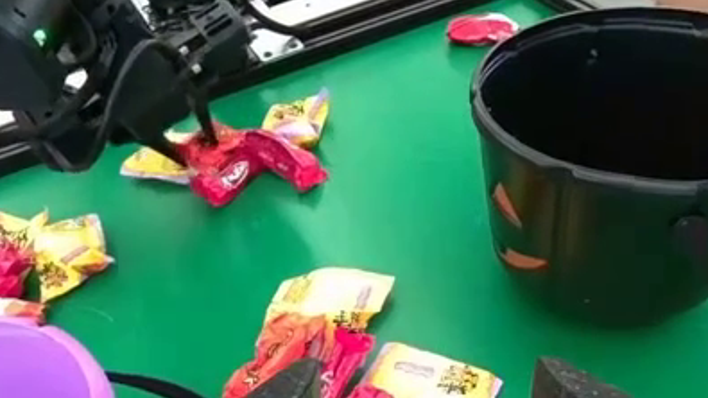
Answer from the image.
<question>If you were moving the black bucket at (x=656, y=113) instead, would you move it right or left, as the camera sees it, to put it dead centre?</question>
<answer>Left.</answer>
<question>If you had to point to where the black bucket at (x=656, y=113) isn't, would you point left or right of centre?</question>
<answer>Left.</answer>
